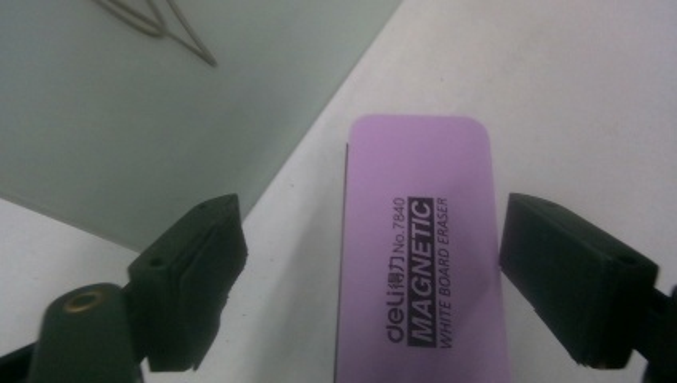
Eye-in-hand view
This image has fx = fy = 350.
The camera is separated from the spot at pixel (75,18) by 3.2 in.
From the viewpoint of this photo, the spot at pixel (551,160) is 6.0 in away.
Given the spot at pixel (438,256) and the spot at pixel (470,72), the farther one from the lens is the spot at pixel (470,72).
In this image, the depth of the spot at pixel (388,249) is roughly 4.5 in.
Looking through the camera, the spot at pixel (516,335) is about 5.1 in away.
